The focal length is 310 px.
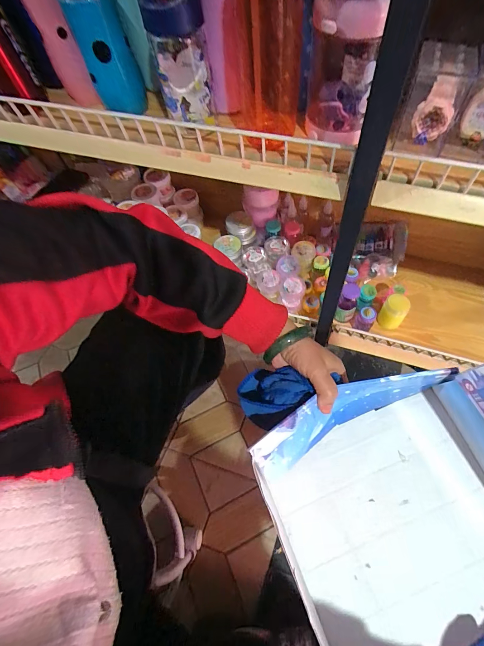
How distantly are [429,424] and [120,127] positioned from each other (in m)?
0.60

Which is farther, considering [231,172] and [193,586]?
[193,586]

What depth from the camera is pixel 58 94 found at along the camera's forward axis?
1.819 ft

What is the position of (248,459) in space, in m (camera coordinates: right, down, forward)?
(0.019, 0.313, 0.691)

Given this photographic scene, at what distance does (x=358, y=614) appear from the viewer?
323 mm

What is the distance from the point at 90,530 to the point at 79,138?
1.716 ft

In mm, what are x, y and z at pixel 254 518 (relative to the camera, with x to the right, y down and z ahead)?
(29, 410, 628)

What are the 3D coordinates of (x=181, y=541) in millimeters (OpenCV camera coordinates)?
(-110, 408, 568)

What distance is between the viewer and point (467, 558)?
32.5 cm

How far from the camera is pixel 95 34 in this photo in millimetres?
436

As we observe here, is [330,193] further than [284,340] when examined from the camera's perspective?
Yes

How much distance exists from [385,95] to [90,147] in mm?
424

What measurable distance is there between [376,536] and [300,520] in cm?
9.0

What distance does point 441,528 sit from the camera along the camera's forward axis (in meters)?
0.34

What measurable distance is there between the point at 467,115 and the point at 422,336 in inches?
18.44

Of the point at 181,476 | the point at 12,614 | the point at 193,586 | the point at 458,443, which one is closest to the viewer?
the point at 12,614

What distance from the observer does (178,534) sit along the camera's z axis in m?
0.57

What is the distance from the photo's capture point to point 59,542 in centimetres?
20.7

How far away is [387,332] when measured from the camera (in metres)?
0.70

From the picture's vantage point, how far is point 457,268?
81.0cm

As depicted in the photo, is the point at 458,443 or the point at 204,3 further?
the point at 204,3

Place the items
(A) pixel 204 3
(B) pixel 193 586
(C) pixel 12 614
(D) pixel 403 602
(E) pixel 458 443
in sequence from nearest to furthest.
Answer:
(C) pixel 12 614, (D) pixel 403 602, (E) pixel 458 443, (A) pixel 204 3, (B) pixel 193 586

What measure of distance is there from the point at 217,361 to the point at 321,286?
14.04 inches
